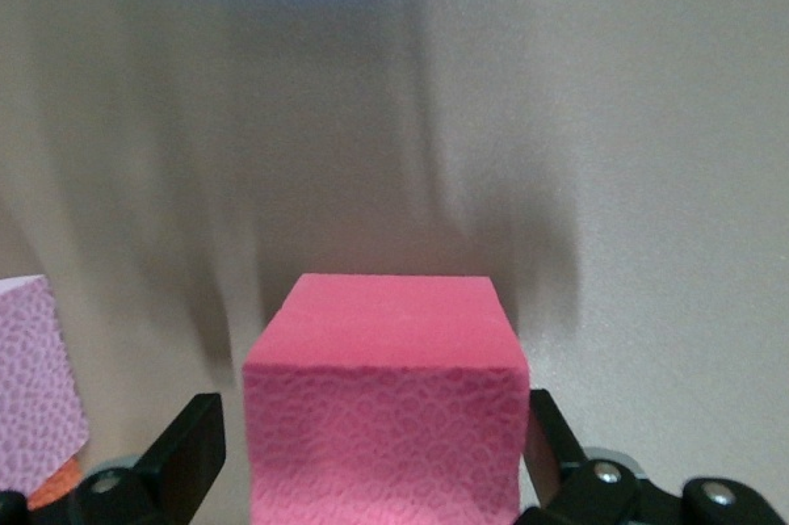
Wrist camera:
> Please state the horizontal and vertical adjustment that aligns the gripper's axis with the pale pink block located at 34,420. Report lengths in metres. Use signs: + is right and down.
-0.10, +0.00
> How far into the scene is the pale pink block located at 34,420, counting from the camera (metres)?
0.15
